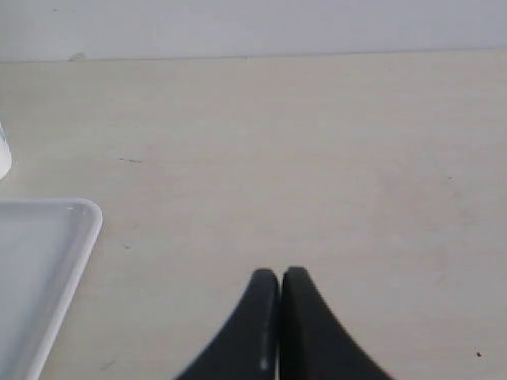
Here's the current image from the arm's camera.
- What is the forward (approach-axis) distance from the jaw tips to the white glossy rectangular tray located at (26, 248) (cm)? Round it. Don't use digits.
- Twenty-two centimetres.
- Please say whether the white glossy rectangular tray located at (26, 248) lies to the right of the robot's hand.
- No.
